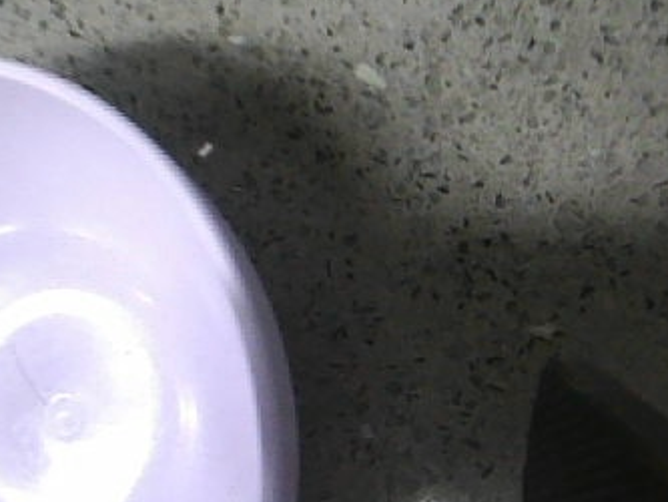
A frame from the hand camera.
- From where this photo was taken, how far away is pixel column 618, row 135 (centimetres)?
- about 16.7 centimetres
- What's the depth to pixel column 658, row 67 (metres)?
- about 0.166 metres
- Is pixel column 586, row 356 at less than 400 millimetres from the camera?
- yes
